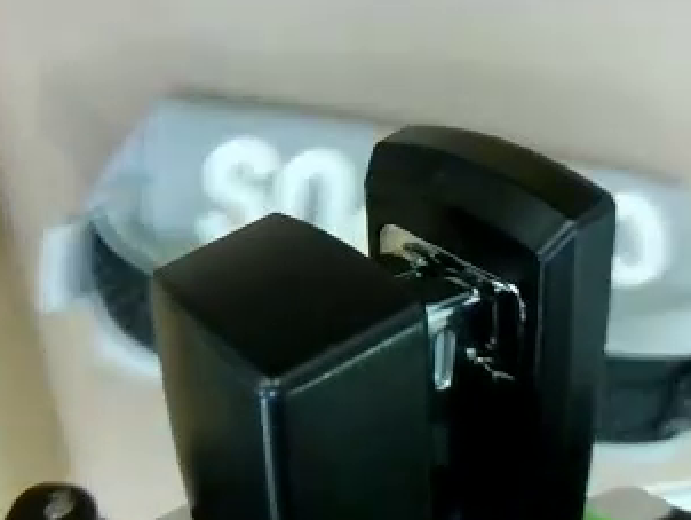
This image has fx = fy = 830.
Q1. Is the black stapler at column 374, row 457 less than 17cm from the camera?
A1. yes

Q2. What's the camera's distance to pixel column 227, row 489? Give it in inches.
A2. Somewhere near 3.5in.

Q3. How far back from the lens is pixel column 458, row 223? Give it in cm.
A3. It's roughly 9.5cm from the lens.

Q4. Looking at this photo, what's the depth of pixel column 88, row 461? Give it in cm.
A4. Maybe 35.3cm.

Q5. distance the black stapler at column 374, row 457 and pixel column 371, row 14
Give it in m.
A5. The distance is about 0.212m.

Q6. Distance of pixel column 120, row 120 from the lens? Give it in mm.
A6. Maybe 287mm.

